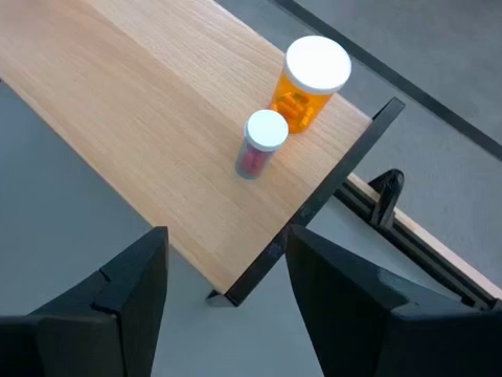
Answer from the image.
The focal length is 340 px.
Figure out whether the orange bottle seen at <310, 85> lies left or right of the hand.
Right
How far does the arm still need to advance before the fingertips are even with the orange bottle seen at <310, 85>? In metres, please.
0.134 m
